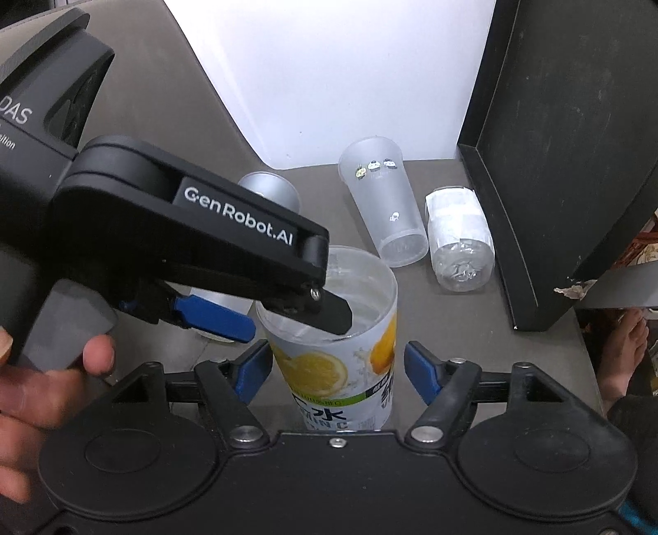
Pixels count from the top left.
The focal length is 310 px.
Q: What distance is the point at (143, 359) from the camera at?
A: Close to 24.9 cm.
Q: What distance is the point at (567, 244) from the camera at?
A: Close to 21.7 cm.
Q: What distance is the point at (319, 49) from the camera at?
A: Close to 37.6 cm.
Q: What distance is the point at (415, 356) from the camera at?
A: Close to 11.9 cm.
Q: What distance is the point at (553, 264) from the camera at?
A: Close to 23.6 cm.
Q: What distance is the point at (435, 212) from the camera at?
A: Close to 29.7 cm.
